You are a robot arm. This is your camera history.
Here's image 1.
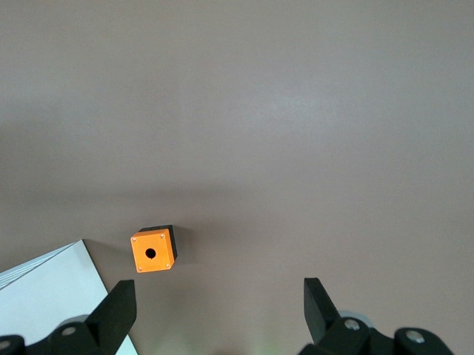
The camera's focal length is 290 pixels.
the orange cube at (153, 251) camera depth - 591 mm
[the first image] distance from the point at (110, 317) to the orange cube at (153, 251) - 497 mm
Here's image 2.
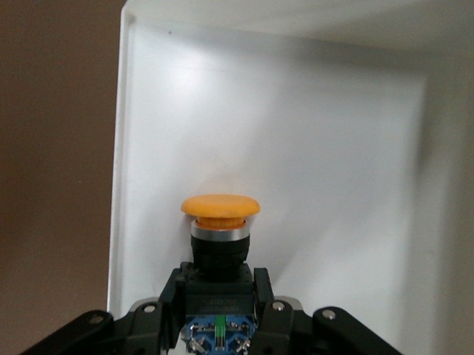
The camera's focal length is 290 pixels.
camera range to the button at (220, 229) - 131 mm
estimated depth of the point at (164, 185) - 156 mm
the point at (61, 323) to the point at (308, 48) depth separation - 201 mm
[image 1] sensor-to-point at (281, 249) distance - 638 mm
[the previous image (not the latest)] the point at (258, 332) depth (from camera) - 667 mm
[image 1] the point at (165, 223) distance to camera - 637 mm
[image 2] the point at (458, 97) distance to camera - 173 mm
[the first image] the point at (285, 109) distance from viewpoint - 597 mm
